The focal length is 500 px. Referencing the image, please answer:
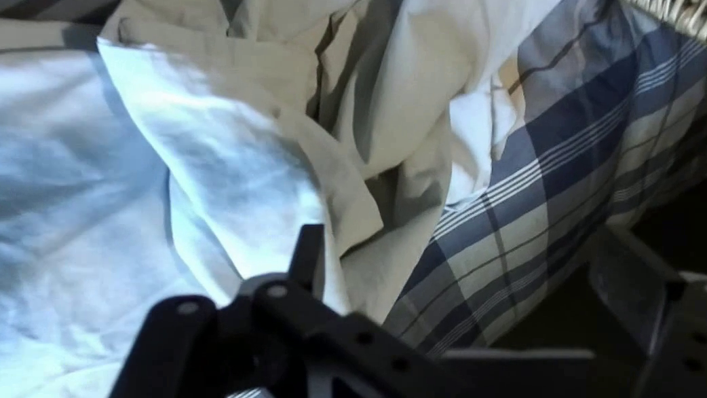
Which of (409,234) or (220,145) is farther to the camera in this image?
(409,234)

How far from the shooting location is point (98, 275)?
9.50 inches

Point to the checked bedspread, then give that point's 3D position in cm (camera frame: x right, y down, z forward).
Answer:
(501,234), at (20.0, 4.8, 67.0)

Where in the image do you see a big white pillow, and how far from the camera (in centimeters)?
[46,213], 22.4 centimeters

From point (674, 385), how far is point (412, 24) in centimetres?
26.3

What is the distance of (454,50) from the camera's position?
0.34m

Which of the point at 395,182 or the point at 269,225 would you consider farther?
the point at 395,182

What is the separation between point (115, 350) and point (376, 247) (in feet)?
0.48

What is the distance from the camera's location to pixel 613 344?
93.2cm

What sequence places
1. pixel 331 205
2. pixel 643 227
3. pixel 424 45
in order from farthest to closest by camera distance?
pixel 643 227 > pixel 424 45 > pixel 331 205

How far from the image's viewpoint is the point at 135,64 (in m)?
0.21

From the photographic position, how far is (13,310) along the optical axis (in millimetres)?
225

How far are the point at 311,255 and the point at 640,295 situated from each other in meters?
0.09

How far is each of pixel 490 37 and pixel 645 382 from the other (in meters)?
0.34

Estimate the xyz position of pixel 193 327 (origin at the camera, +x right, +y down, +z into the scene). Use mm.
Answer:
(-32, 26, 101)

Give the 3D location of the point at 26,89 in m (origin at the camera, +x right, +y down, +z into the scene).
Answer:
(-0.141, -0.047, 0.216)

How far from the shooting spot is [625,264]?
0.14 meters

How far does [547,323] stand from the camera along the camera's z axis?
3.255 feet

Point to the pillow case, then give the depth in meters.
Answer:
[427,70], 0.315 meters

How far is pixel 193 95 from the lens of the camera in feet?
0.72
